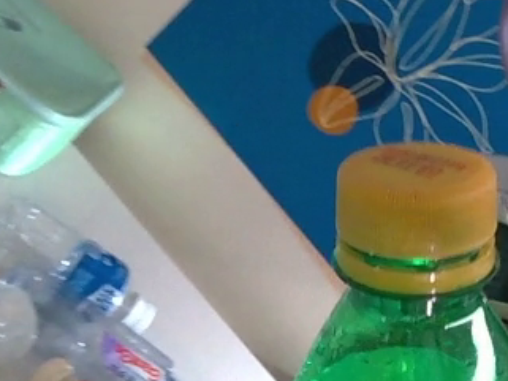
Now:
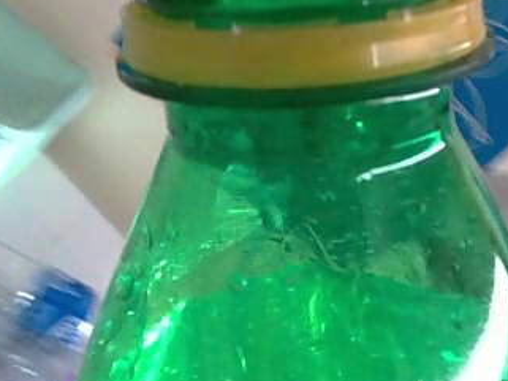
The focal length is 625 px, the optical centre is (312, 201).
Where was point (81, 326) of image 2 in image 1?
[116, 296]
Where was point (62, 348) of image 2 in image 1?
[100, 314]
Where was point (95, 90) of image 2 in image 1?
[123, 92]
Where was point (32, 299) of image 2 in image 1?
[72, 266]
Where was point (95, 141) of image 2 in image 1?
[122, 140]
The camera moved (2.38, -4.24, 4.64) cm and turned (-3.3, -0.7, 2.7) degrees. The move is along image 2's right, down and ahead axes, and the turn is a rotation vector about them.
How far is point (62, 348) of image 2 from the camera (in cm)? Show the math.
Match in image 1: (100, 314)
Lens distortion: small
With the camera's turn undone = (100, 314) rotated by (3.3, 0.7, -2.7) degrees = (115, 286)
Disparity in y = 286 - 348 = -62 px
Pixels from centre = 286 - 201 = 85 px
Depth = (focal length * move down - pixels from centre * move ahead) / disparity = (625 * (-4.24) - 85 * 4.64) / (-62) = (-2650 - 394.4) / (-62) = -3044.4 / (-62) = 49.1 cm
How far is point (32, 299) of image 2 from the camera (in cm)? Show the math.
Match in image 1: (72, 266)
Lens distortion: small
With the camera's turn undone = (72, 266) rotated by (3.3, 0.7, -2.7) degrees = (84, 241)
Disparity in y = 241 - 299 = -58 px
Pixels from centre = 241 - 201 = 40 px
Depth = (focal length * move down - pixels from centre * move ahead) / disparity = (625 * (-4.24) - 40 * 4.64) / (-58) = (-2650 - 185.6) / (-58) = -2835.6 / (-58) = 48.9 cm
